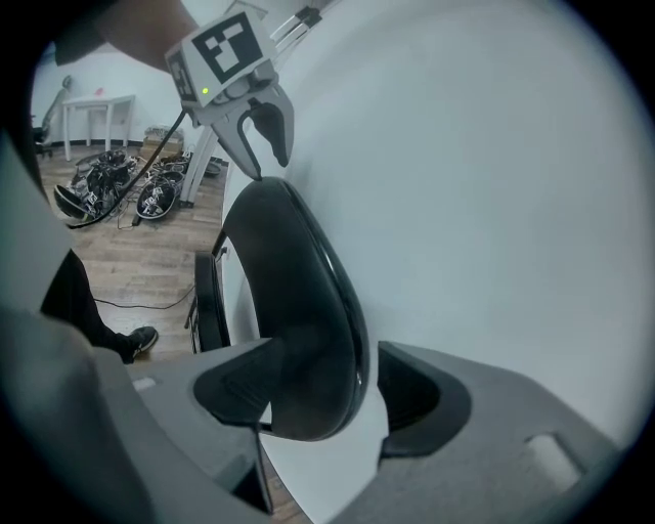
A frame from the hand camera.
- The surface at (211,218) and the surface at (468,250): which one is nearer to the camera?
- The surface at (468,250).
- For this image, determine the depth of the surface at (444,176). No need to be exact.
- About 82 millimetres.
- How much distance separates the camera from the surface at (433,225)? No need to be exact.
- About 90 millimetres.
- Quick one: depth of the surface at (463,216)? No need to be exact.
- About 75 millimetres.
- Estimate the distance from the camera to the surface at (404,289). No need to be exact.
- About 101 millimetres.
